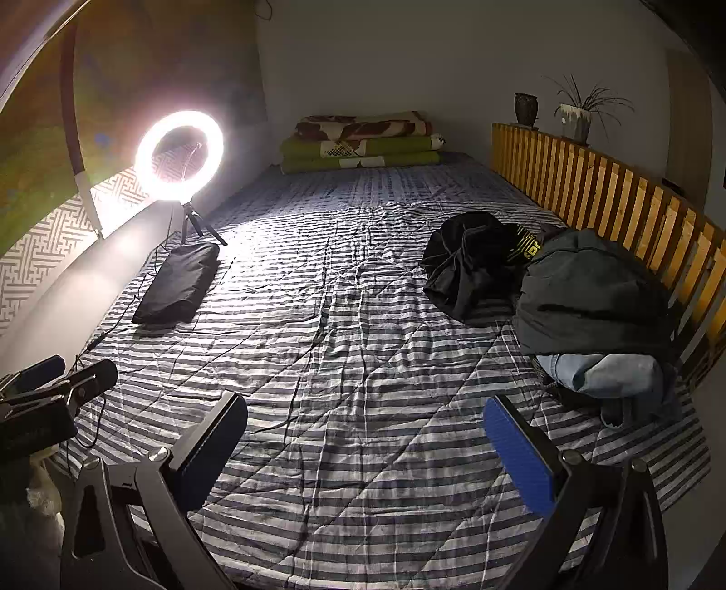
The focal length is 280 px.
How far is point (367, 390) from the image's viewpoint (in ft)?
1.16

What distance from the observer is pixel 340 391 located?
1.170 ft

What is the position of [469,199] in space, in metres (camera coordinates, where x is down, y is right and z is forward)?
(-0.396, 0.375, 0.885)

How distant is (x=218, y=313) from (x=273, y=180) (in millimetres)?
1225

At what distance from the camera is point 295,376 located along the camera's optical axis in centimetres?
38.5

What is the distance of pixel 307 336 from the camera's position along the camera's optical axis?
44.5 cm

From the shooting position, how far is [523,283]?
39.7 cm

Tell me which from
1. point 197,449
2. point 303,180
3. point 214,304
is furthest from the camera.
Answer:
point 303,180

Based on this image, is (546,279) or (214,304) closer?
(546,279)

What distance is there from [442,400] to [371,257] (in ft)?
1.25

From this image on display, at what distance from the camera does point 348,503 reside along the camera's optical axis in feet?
0.80

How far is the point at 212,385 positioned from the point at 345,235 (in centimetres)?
50.0

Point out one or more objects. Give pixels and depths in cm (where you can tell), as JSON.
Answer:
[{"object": "wooden slat rail", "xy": [613, 191]}, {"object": "black garment", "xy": [470, 263], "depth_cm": 46.8}, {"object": "lit ring light", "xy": [180, 155]}]

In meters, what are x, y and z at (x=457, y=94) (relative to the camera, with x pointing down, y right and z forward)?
(-1.468, 0.634, 1.395)

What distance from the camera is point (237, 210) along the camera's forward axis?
1.08 metres

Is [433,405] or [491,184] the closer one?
[433,405]

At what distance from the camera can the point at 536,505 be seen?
0.06m

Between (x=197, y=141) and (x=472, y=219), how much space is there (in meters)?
0.91
